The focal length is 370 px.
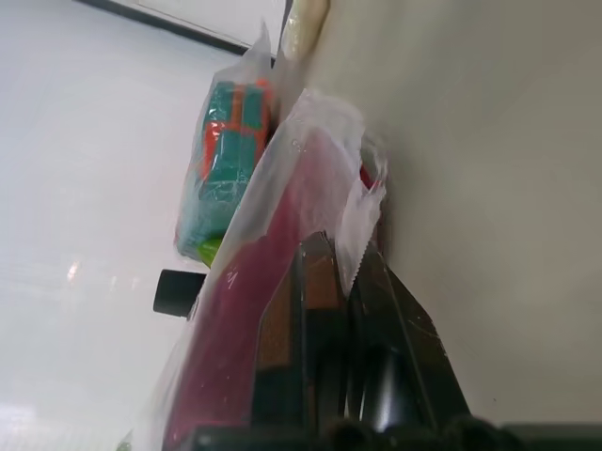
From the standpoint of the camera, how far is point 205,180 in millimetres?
441

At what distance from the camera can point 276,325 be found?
0.065m

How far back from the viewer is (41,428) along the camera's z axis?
0.551 meters

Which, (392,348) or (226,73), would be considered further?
(226,73)

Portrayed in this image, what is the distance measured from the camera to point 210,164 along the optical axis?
452 mm

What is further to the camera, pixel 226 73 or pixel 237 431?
pixel 226 73

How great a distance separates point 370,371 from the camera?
2.52 inches

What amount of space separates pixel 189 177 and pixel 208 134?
0.065 metres

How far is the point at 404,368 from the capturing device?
60 mm

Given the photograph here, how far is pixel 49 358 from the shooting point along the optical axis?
589 mm

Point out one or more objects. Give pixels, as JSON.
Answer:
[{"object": "pinched film", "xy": [362, 221]}]

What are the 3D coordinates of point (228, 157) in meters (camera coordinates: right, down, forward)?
(-0.089, -0.084, 0.453)

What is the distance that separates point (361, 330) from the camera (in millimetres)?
65

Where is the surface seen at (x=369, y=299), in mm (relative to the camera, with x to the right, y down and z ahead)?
(13, 14, 69)

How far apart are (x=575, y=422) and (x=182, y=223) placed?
0.482m
